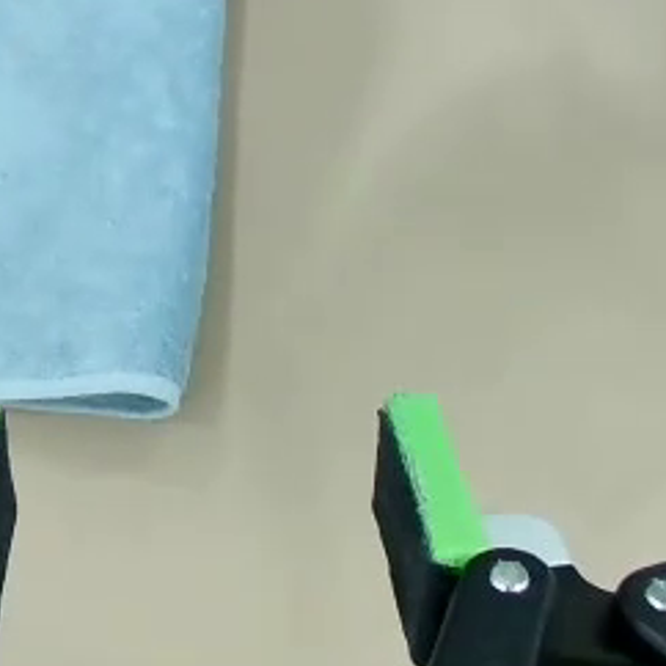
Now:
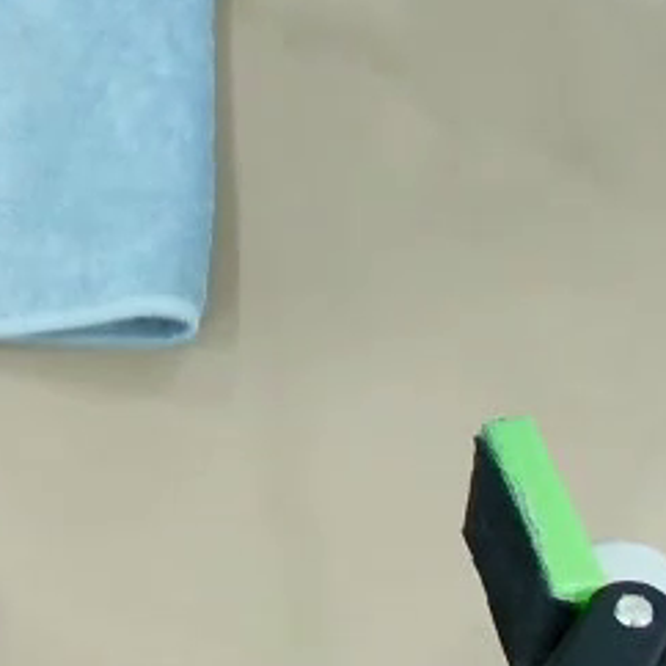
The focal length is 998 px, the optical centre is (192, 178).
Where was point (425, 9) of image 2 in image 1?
[434, 5]
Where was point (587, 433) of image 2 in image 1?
[593, 431]
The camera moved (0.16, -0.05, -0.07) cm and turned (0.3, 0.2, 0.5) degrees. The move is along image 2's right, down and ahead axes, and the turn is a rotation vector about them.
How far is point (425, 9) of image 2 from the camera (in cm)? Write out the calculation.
In image 1: (434, 5)
Lens distortion: small
Corrected for the turn = (434, 5) rotated by (-0.3, -0.2, -0.5) degrees = (429, 8)
Shift in x = 429 - 425 = 4 px, too small to triangulate
Estimated depth: about 49.6 cm
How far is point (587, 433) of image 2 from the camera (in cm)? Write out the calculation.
In image 1: (593, 431)
Lens distortion: too large to triangulate
Estimated depth: about 37.6 cm
